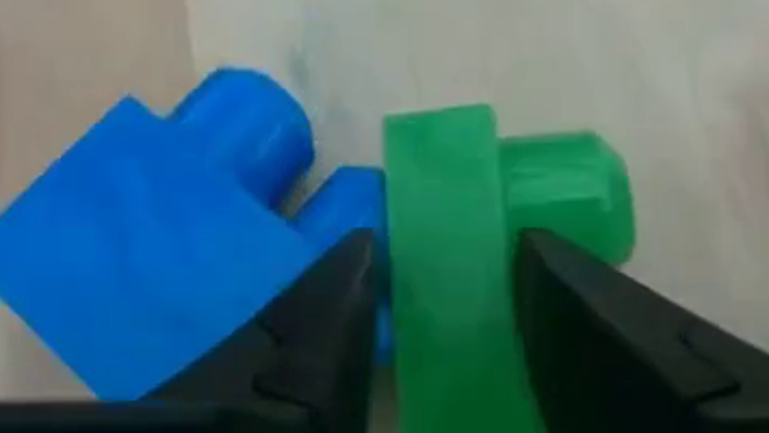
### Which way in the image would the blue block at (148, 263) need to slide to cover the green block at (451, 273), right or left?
right

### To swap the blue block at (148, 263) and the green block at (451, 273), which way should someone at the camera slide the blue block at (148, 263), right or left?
right

